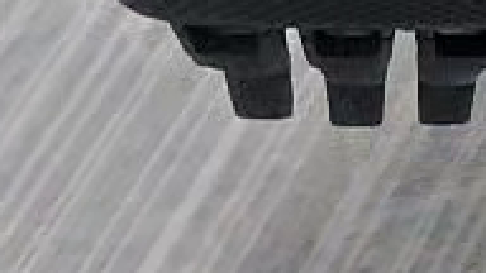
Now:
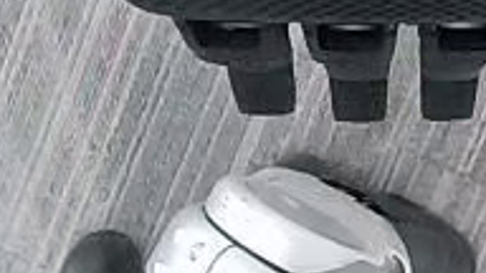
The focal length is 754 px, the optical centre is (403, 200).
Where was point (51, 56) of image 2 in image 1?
out of view
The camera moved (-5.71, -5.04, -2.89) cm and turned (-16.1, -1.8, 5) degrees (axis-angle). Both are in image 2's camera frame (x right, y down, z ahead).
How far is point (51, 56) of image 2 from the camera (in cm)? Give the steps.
In image 1: out of view, so can't triangulate
Depth ~ 58.0 cm
